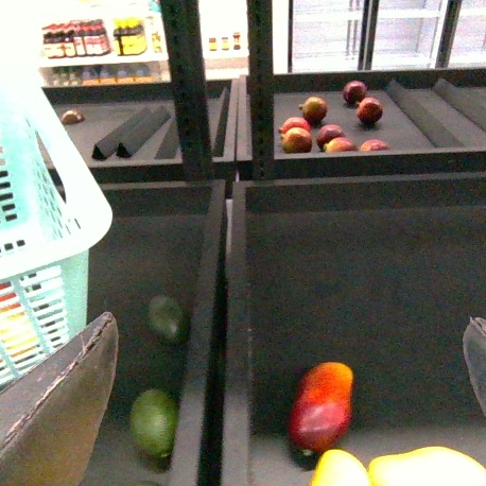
- the red-orange mango near (320, 405) span: 113 millimeters
- estimated width of the red-orange mango near (320, 405): 64 millimeters
- viewer distance to the red-orange mango near (320, 405): 483 millimeters
